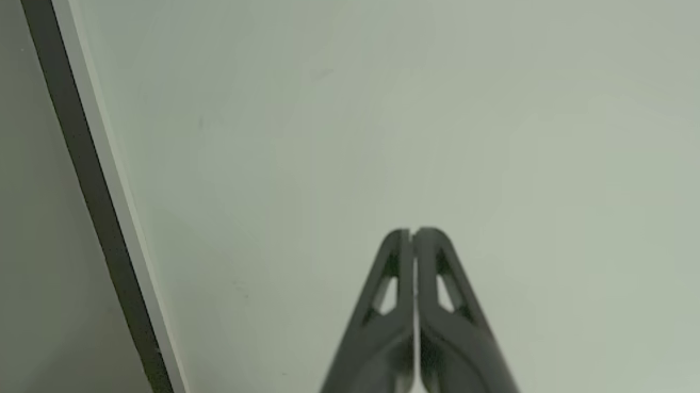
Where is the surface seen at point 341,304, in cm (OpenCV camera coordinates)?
(-1.2, 17.6, 85.1)

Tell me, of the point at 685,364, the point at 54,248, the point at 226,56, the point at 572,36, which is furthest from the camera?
the point at 685,364

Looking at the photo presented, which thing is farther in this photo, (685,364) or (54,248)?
(685,364)

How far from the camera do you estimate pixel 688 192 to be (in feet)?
2.24

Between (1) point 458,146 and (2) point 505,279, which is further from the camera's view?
(2) point 505,279

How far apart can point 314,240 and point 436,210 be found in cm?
19.0

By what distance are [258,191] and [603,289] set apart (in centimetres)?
55.2

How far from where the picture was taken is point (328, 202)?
0.76m

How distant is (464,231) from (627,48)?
1.073 feet

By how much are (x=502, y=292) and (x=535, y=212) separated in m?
0.15

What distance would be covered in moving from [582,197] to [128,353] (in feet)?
2.59

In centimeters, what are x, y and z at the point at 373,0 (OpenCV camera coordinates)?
(2.9, -23.3, 61.7)

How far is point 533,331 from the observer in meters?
0.84

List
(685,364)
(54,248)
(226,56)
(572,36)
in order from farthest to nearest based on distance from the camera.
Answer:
(685,364), (54,248), (226,56), (572,36)

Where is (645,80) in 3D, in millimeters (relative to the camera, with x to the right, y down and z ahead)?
(373, -148, 620)

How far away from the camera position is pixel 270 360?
3.058 ft

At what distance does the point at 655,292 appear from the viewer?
771 mm

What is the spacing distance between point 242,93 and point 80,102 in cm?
21.7

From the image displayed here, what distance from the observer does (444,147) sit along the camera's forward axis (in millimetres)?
697

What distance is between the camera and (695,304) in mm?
771

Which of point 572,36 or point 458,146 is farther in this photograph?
point 458,146

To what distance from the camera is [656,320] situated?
796mm

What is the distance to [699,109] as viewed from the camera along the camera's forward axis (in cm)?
62.7
